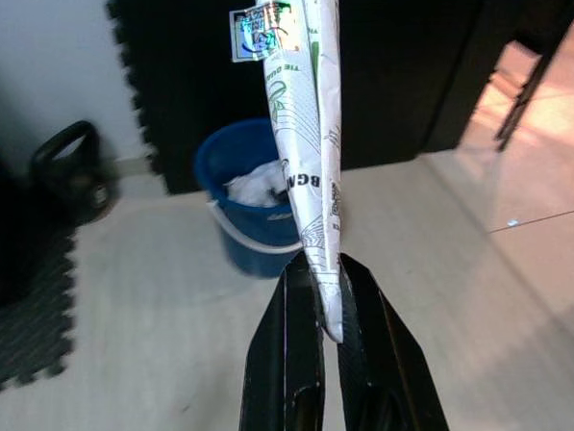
Operator: How far back from the lens is point (x=313, y=148)?
Robot: Around 4.1 inches.
Operator: What is the distance between the camera and point (x=411, y=285)?
Robot: Around 38.7 inches.
Operator: What's the z-distance of point (x=26, y=108) from the camera?
Robot: Around 37.9 inches.
Operator: How far is point (x=296, y=200) from me, looking through this camera?
Robot: Around 3.9 inches.
Operator: Tell me how far into the scene point (x=514, y=283) sits, measured from the camera.
Robot: Around 39.6 inches.
Operator: I need to know: is point (x=8, y=327) over 17 inches from the camera?
Robot: Yes.
Operator: please estimate depth for point (x=250, y=263)
Robot: Around 35.6 inches.
